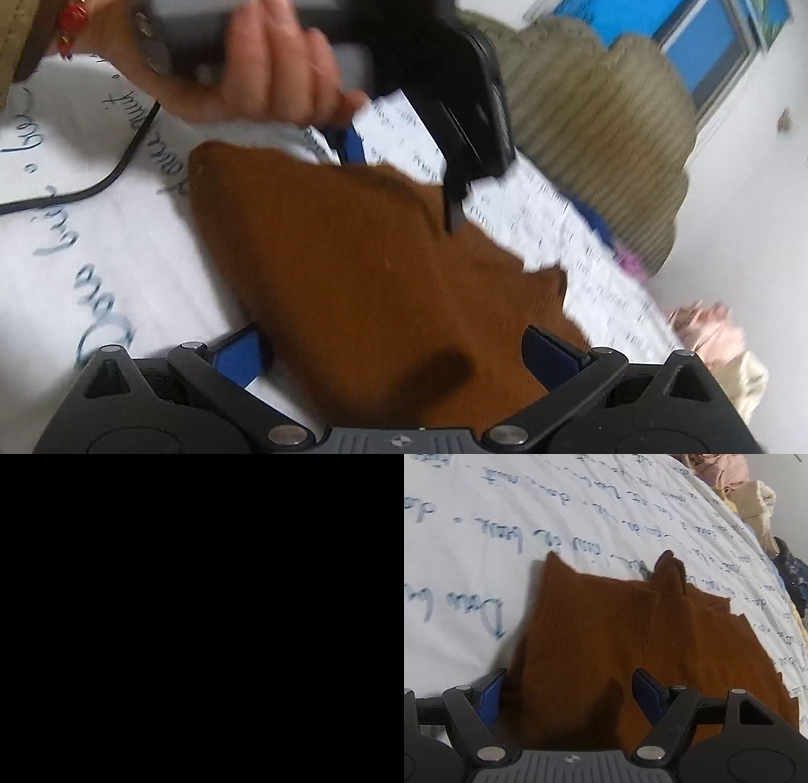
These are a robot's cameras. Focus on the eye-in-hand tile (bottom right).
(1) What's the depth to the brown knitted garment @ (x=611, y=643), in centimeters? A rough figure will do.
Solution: 18 cm
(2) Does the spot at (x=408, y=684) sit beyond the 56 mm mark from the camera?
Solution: yes
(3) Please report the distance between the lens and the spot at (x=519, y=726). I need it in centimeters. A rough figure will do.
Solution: 12 cm
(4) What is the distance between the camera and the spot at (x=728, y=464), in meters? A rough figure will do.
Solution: 0.92 m
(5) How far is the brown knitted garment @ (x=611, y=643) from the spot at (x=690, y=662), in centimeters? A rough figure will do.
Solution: 8 cm
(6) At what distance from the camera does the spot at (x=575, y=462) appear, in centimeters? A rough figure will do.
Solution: 31 cm
